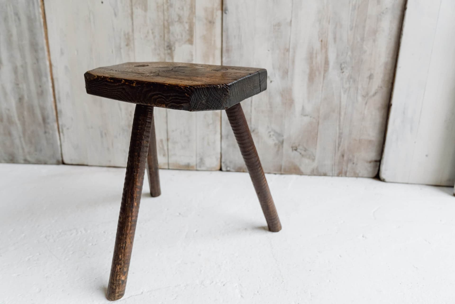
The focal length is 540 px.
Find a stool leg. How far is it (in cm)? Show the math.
Pixel: (254, 165)
Edge pixels: (233, 106), (276, 231)
Apparent size = sqrt((276 - 233)**2 + (231 - 106)**2) = 132 px
Actual size ~ 28.0 cm
Distance = focal length * actual size / apparent size = 540 * 28.0 / 132 = 114.5 cm
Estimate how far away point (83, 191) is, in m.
1.419
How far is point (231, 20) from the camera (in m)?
1.428
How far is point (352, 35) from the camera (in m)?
1.415
